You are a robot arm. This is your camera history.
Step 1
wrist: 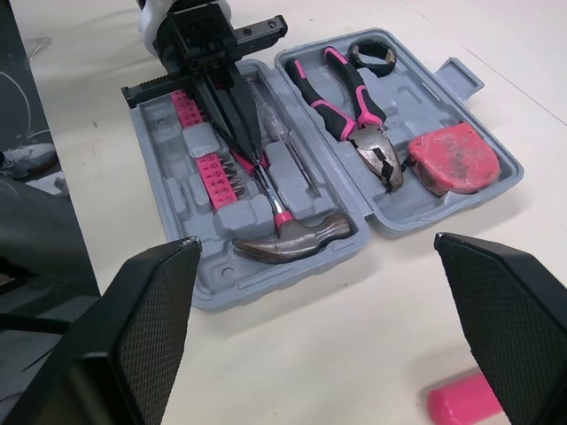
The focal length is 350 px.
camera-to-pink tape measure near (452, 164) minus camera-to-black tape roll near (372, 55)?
Roughly -8.2 cm

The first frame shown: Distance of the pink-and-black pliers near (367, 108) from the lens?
Roughly 27.0 cm

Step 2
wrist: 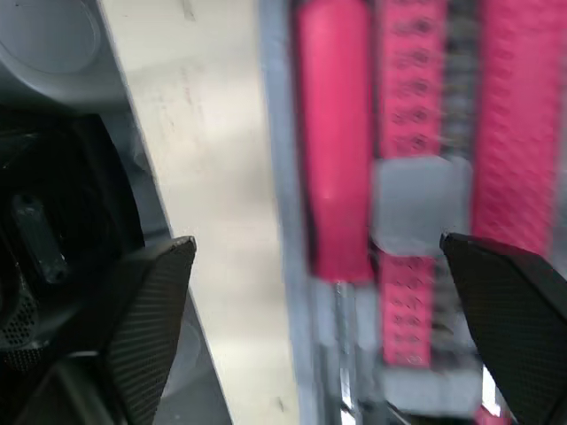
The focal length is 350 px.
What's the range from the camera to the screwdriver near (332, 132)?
Roughly 10.9 cm

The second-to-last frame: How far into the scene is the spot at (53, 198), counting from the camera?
Roughly 39.6 cm

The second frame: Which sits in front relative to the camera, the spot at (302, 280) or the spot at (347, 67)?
The spot at (347, 67)

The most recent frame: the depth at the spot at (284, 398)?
Roughly 17.4 cm

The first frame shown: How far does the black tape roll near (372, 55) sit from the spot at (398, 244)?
Roughly 19.2 cm

